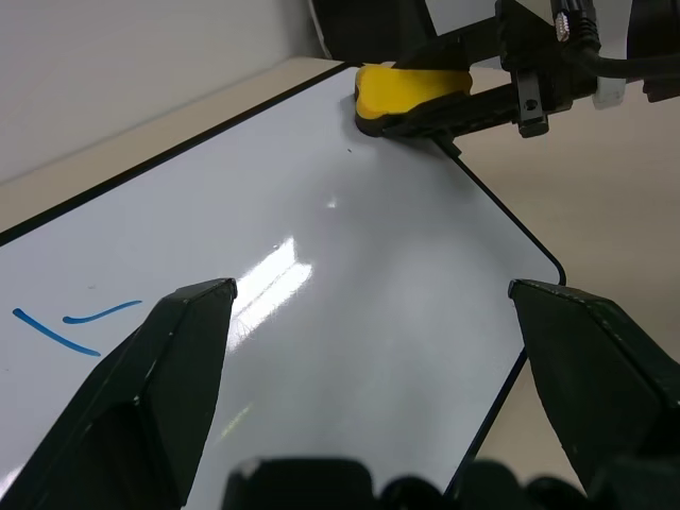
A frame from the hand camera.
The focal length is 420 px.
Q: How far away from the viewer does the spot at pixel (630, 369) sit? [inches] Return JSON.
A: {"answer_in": 2.5}
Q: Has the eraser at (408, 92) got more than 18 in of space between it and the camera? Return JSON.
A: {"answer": false}
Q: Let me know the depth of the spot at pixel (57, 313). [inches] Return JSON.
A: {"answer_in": 6.0}
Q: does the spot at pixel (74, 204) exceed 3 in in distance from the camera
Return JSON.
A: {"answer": true}
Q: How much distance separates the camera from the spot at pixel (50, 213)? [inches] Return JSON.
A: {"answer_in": 6.5}
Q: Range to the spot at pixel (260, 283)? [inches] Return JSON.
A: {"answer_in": 7.4}
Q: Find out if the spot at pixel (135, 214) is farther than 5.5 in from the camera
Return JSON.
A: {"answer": true}
